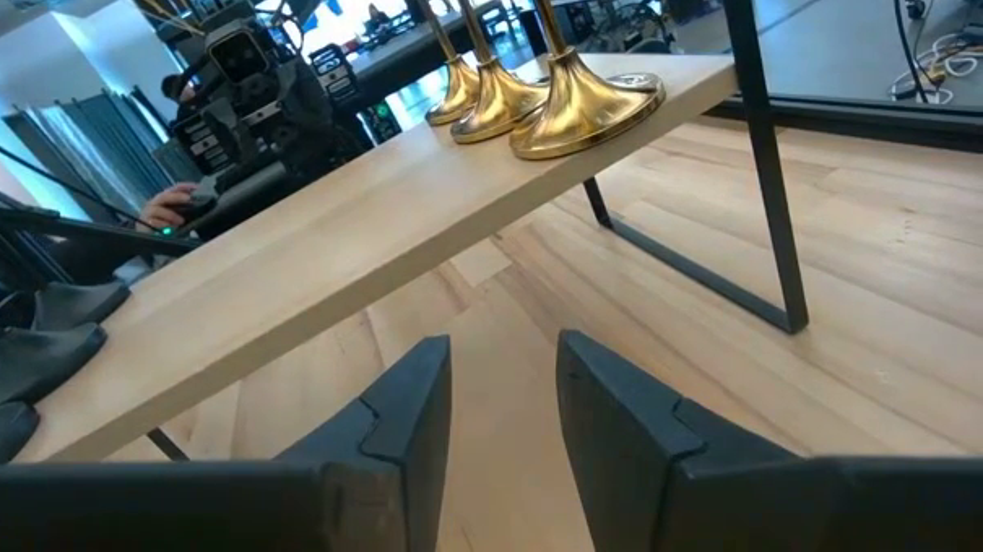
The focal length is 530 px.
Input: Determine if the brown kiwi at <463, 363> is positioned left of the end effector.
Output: Not in frame.
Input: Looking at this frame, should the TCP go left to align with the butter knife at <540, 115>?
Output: No butter knife in view.
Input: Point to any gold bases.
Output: <585, 106>
